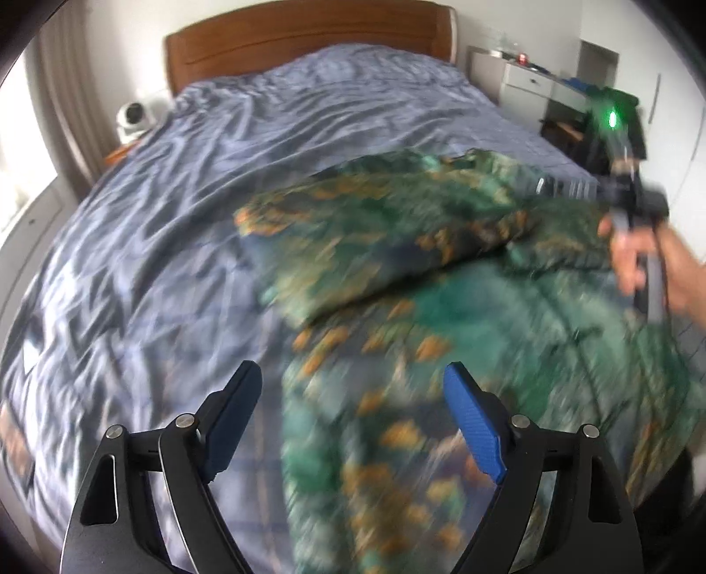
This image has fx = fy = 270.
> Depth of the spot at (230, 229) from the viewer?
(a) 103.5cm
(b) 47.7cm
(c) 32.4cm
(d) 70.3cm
(c)
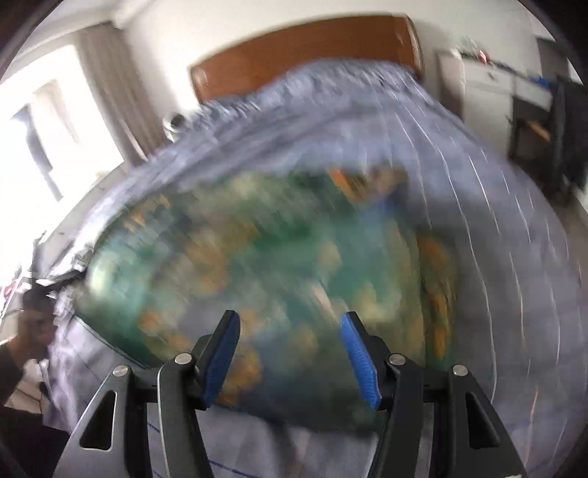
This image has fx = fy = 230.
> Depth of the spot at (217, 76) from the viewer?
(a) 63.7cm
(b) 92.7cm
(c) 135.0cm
(c)
